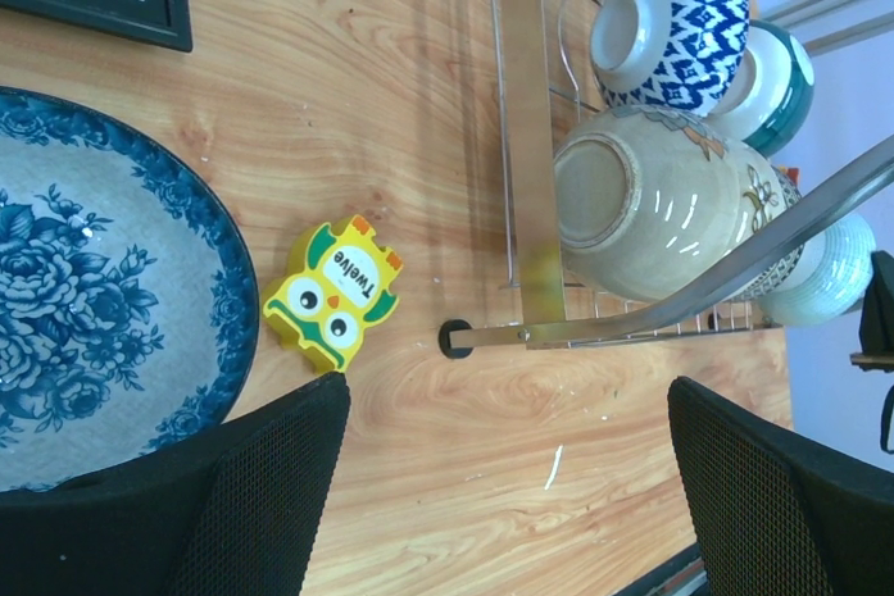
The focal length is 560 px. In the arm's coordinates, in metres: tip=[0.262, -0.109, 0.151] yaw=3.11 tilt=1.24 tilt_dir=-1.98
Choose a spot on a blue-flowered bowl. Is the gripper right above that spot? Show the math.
Blue-flowered bowl: pixel (666, 44)
Spot straight below the gripper: (271, 394)
Offset right in the image ~ 0.169 m
Offset up in the image ~ 0.216 m
Image right, in the arm's axes = (cos(yaw), sin(yaw)) = (cos(3.11), sin(3.11)) = (-1.000, 0.032)
Image up, in the arm's axes = (-sin(yaw), cos(yaw)) = (-0.032, -1.000)
Move = offset right * image right + offset up * image up = 0.169 * (-1.000, 0.032) + 0.216 * (-0.032, -1.000) = (-0.176, -0.211) m
Target = tip + move = (0.262, -0.109) + (-0.176, -0.211) = (0.086, -0.320) m
Distance to move = sqrt((-0.176)**2 + (-0.211)**2) = 0.275 m
Lined up (within 0.02 m)? 0.275 >= 0.02, so no
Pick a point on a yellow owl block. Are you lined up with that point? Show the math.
Yellow owl block: pixel (328, 300)
Spot straight below the gripper: (271, 394)
Offset right in the image ~ 0.014 m
Offset up in the image ~ 0.043 m
Image right, in the arm's axes = (cos(yaw), sin(yaw)) = (cos(3.11), sin(3.11)) = (-1.000, 0.032)
Image up, in the arm's axes = (-sin(yaw), cos(yaw)) = (-0.032, -1.000)
Move = offset right * image right + offset up * image up = 0.014 * (-1.000, 0.032) + 0.043 * (-0.032, -1.000) = (-0.015, -0.043) m
Target = tip + move = (0.262, -0.109) + (-0.015, -0.043) = (0.247, -0.152) m
Distance to move = sqrt((-0.015)**2 + (-0.043)**2) = 0.046 m
Lined up (within 0.02 m)? 0.046 >= 0.02, so no
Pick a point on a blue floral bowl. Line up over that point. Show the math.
Blue floral bowl: pixel (107, 300)
Spot straight below the gripper: (271, 394)
Offset right in the image ~ -0.070 m
Offset up in the image ~ 0.029 m
Image right, in the arm's axes = (cos(yaw), sin(yaw)) = (cos(3.11), sin(3.11)) = (-1.000, 0.032)
Image up, in the arm's axes = (-sin(yaw), cos(yaw)) = (-0.032, -1.000)
Move = offset right * image right + offset up * image up = -0.070 * (-1.000, 0.032) + 0.029 * (-0.032, -1.000) = (0.069, -0.031) m
Target = tip + move = (0.262, -0.109) + (0.069, -0.031) = (0.331, -0.140) m
Distance to move = sqrt(0.069**2 + (-0.031)**2) = 0.076 m
Lined up before moving (within 0.02 m)? 0.076 >= 0.02, so no
